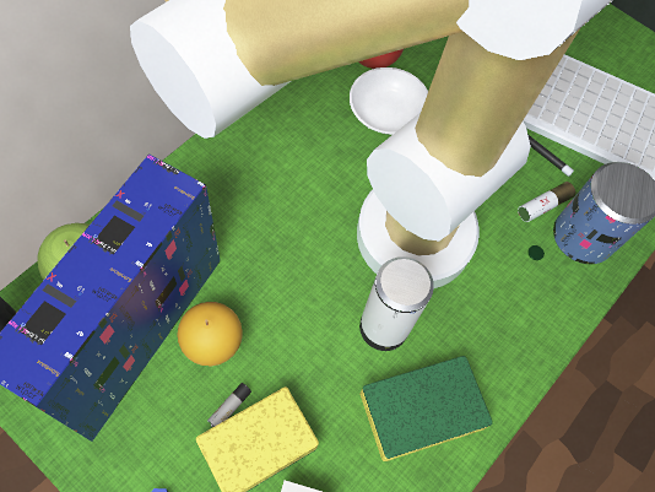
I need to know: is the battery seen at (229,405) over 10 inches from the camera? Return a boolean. true
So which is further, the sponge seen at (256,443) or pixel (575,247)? pixel (575,247)
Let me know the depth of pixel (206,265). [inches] 27.4 inches
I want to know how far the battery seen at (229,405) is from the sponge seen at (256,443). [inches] 2.1 inches
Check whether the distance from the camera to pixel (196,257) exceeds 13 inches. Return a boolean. true
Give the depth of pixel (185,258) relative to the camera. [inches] 24.7 inches
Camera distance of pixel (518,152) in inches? 23.5 inches
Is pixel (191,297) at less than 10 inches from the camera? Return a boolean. false
